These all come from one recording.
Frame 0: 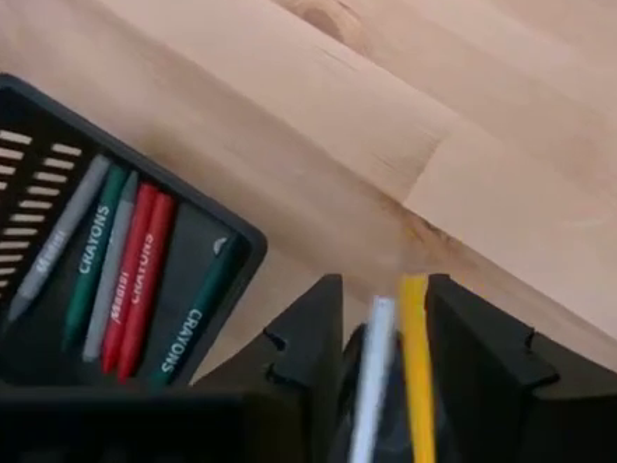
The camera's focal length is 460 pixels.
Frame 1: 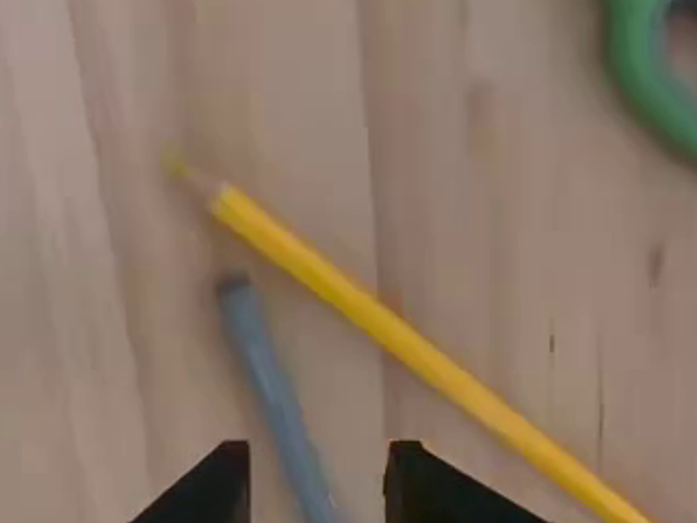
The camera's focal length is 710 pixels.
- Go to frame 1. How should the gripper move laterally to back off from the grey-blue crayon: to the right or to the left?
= right
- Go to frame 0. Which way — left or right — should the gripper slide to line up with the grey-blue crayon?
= left
